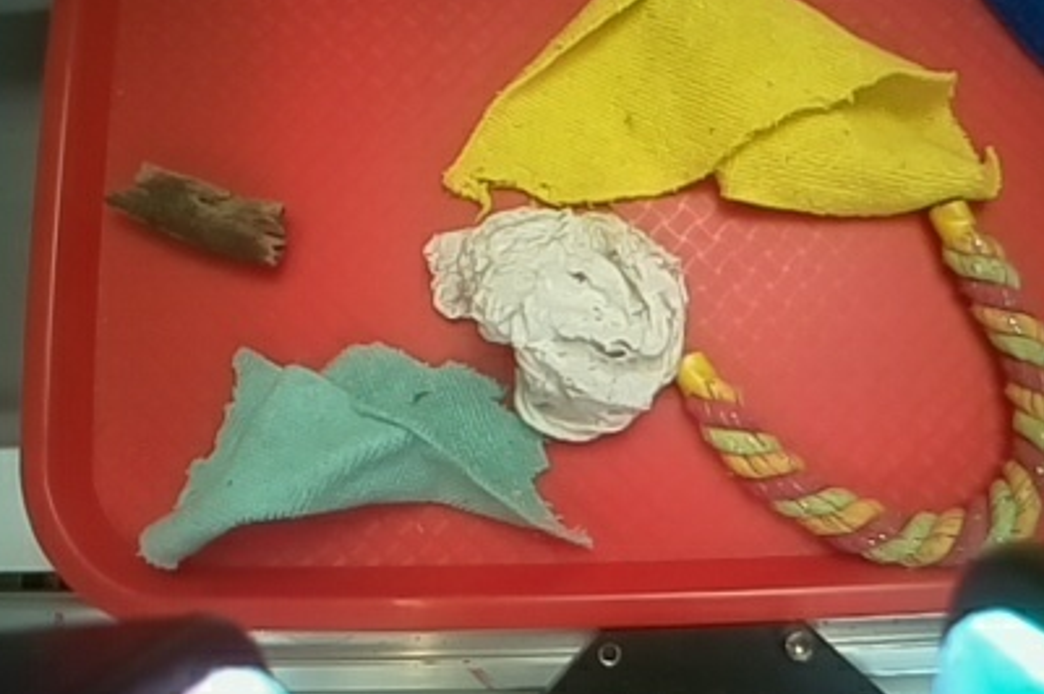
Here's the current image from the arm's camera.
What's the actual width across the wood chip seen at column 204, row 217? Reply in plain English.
2.2 centimeters wide.
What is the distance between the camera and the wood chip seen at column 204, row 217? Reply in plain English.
The camera is 27.9 centimeters from the wood chip seen at column 204, row 217.
